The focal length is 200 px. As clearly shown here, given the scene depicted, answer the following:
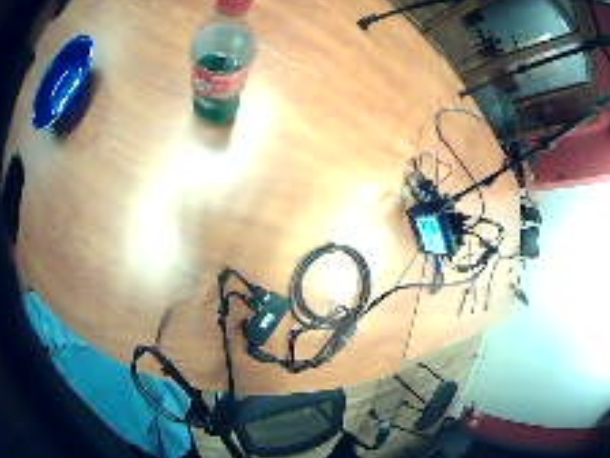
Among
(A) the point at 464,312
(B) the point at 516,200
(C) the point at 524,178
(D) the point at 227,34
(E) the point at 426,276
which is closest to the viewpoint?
(D) the point at 227,34

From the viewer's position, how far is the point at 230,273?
30.5 centimetres

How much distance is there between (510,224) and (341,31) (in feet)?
4.302

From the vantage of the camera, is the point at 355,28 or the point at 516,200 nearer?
the point at 355,28

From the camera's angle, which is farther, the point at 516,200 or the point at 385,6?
the point at 516,200

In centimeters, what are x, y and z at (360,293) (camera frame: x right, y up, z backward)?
(11.1, -13.7, -41.9)

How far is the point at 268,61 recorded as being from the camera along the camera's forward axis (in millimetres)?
313

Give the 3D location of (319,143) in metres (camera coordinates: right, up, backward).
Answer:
(0.023, 0.159, -0.364)

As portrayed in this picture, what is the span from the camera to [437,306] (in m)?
0.537

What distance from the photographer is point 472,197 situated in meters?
0.601

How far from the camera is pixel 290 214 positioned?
35.2 centimetres

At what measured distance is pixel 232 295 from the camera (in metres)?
0.324

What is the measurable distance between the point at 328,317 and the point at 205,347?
210 mm

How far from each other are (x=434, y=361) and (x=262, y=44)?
3.223 meters

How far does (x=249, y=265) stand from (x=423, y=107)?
613mm

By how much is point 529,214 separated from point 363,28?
2.202m

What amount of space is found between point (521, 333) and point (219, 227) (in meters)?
3.779

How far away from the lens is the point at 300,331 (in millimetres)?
317

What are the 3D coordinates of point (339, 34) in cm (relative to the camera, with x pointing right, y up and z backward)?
(5.1, 46.8, -35.7)

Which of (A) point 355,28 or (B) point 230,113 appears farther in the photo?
(A) point 355,28

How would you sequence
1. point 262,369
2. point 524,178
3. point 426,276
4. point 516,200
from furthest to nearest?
1. point 524,178
2. point 516,200
3. point 426,276
4. point 262,369

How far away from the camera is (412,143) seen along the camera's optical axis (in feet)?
1.489

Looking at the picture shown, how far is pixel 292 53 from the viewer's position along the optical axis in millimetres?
327
